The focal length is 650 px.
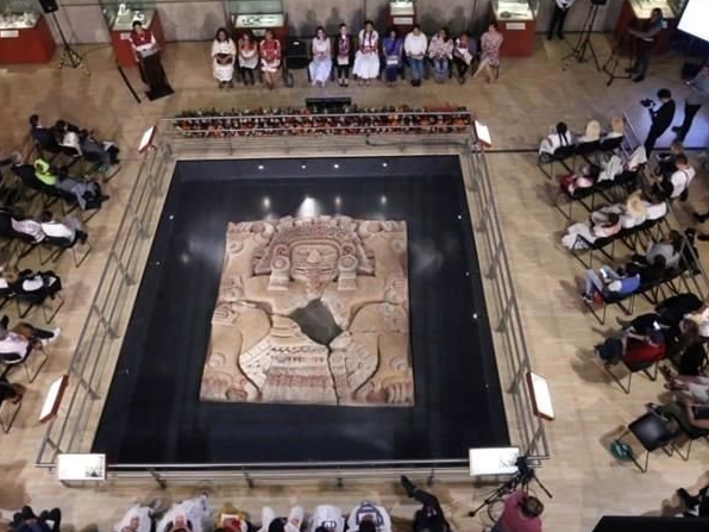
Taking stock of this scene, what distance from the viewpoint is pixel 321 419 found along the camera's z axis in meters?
8.19

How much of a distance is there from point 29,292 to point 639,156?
29.7ft

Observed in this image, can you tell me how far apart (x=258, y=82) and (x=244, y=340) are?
630 centimetres

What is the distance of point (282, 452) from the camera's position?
312 inches

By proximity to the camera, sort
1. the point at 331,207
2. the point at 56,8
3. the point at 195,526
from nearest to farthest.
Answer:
the point at 195,526, the point at 331,207, the point at 56,8

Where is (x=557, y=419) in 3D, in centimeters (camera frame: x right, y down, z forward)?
(253, 192, 816)

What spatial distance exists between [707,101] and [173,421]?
1090 centimetres

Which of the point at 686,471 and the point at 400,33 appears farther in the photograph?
the point at 400,33

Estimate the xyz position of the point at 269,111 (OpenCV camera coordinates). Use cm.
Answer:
(-157, -285, 1211)

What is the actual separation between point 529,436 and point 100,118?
9.58 meters

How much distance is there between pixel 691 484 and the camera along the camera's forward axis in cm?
760

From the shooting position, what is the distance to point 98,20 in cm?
1356

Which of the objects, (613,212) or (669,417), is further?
(613,212)

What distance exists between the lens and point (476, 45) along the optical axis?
13451 mm

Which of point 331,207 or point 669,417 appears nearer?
point 669,417

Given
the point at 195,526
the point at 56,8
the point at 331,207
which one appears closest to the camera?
the point at 195,526

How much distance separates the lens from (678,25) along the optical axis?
12040mm

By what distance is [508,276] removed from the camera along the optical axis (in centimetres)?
903

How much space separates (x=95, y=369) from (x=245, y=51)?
670 centimetres

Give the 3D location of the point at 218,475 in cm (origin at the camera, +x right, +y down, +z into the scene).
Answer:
(-152, 234, 724)

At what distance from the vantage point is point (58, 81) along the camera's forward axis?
43.3 feet

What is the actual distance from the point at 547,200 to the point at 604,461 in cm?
450

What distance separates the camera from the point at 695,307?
26.8ft
